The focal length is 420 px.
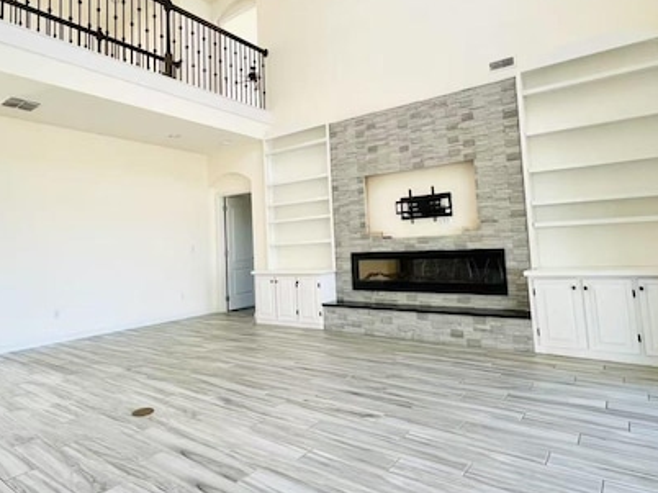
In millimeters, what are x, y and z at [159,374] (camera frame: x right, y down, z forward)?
(-1661, 1215, 4060)

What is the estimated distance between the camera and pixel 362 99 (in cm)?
604

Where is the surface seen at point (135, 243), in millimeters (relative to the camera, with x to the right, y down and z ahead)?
(-3194, -84, 6624)

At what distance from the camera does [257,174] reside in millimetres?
7139

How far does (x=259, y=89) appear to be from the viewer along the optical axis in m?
7.12

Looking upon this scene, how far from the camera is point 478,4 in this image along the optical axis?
509cm

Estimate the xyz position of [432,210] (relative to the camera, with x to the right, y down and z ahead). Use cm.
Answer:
(136, -51, 561)

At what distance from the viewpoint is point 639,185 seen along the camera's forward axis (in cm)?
439

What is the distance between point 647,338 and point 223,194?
6512mm

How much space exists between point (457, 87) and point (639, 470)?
4.34 metres

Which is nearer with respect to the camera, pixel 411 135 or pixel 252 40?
pixel 411 135

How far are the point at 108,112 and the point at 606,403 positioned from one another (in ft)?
19.1

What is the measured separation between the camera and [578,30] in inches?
179

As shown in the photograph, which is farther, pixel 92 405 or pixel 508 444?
pixel 92 405

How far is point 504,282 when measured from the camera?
5.04 metres

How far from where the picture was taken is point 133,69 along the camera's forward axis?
15.6ft

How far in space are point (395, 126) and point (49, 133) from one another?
4.85 metres

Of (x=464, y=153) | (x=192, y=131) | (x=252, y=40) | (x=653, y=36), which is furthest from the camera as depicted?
(x=252, y=40)

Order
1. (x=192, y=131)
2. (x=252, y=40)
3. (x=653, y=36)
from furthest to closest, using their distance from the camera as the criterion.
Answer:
1. (x=252, y=40)
2. (x=192, y=131)
3. (x=653, y=36)

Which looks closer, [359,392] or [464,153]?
[359,392]

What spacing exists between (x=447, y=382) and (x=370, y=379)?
640mm

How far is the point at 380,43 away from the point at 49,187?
16.8ft

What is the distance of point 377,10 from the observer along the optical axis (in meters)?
5.86
